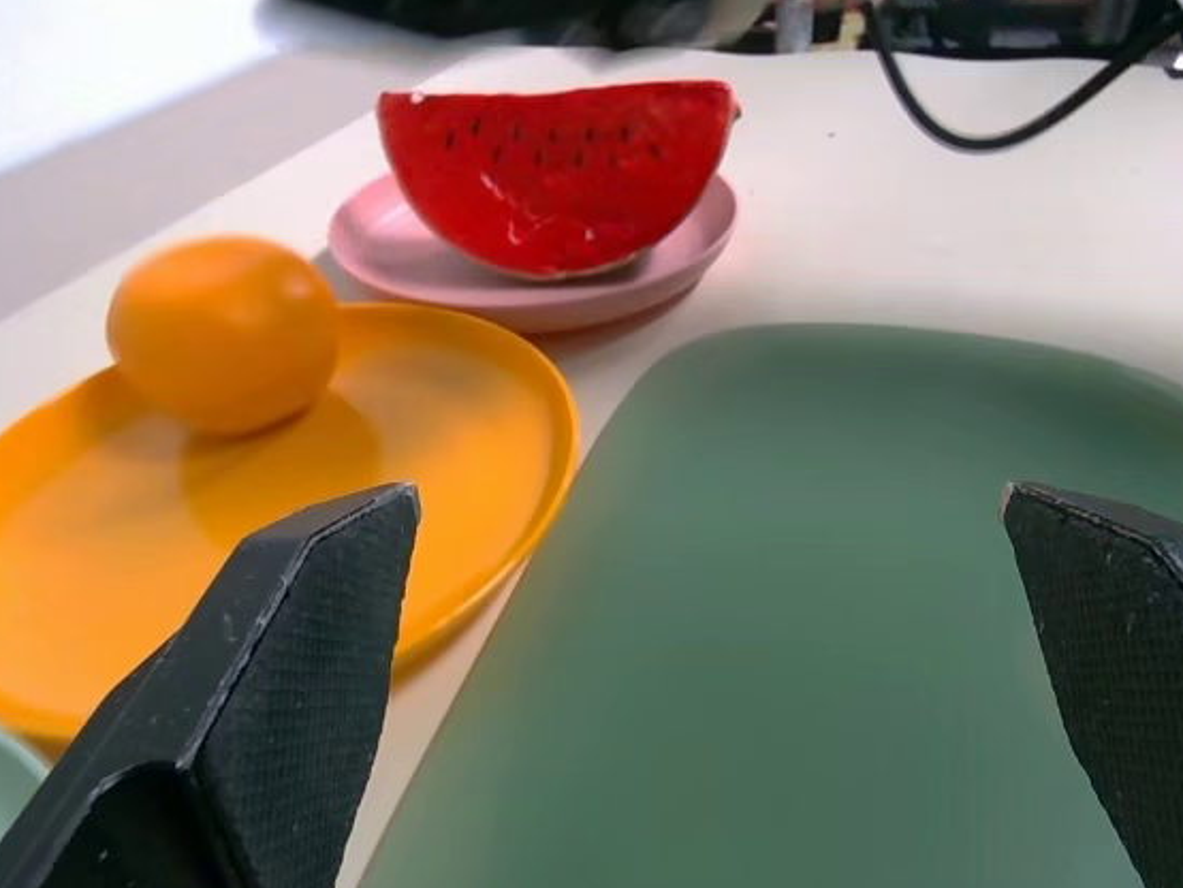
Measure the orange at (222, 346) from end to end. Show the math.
True span ≈ 6.9 cm
Endpoints: (222, 235), (222, 436)
Span in pixels = 436 - 235 = 201 px
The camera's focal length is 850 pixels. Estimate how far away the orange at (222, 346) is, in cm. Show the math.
Distance = focal length * true span / span in pixels = 850 * 6.9 / 201 = 29.2 cm
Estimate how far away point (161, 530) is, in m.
0.26
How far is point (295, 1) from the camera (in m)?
0.16
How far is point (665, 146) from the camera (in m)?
0.36
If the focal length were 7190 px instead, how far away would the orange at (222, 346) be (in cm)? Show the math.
Distance = focal length * true span / span in pixels = 7190 * 6.9 / 201 = 246.8 cm
